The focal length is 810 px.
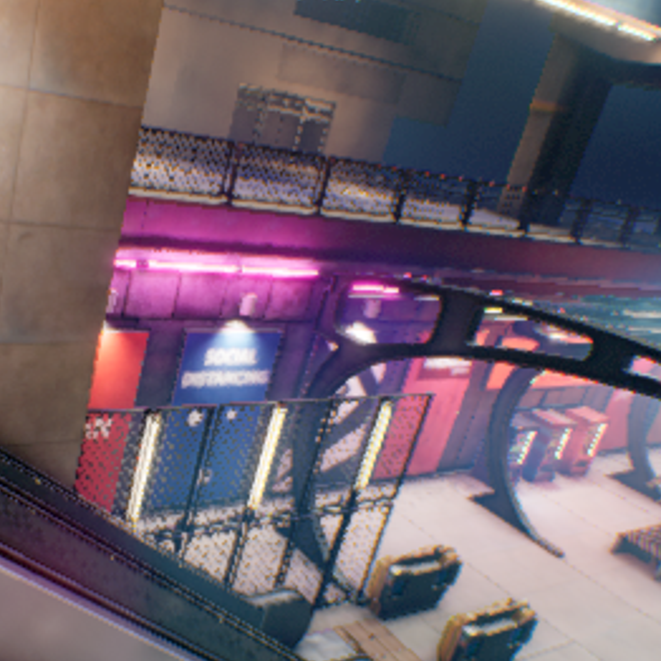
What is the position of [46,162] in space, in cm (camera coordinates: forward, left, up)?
(903, 331, 195)

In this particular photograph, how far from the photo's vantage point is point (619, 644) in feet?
62.4

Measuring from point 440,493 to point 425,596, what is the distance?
6.45 meters

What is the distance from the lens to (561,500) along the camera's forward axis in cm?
2597

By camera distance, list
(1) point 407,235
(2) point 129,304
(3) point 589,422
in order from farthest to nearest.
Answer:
(3) point 589,422
(1) point 407,235
(2) point 129,304

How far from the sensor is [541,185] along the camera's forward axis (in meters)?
39.3

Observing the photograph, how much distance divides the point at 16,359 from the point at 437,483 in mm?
16943

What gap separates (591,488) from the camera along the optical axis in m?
27.7

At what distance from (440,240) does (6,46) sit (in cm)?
1409

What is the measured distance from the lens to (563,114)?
38257 millimetres

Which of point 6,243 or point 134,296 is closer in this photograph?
point 6,243

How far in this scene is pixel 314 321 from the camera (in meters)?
18.2

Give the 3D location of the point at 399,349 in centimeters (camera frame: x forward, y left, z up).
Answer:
(1663, -120, -42)

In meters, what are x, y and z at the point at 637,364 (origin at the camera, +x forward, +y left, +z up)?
(29.90, -9.71, -1.29)

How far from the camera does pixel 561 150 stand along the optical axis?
38.7 meters

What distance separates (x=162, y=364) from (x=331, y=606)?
614cm

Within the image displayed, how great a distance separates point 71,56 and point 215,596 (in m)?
8.72

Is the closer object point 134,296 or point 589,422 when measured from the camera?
point 134,296

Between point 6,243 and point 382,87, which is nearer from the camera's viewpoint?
point 6,243

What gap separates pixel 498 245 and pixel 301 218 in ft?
22.5

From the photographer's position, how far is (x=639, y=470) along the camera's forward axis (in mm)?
28435

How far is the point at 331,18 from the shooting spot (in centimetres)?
4322

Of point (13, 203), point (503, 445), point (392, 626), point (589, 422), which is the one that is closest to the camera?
point (13, 203)
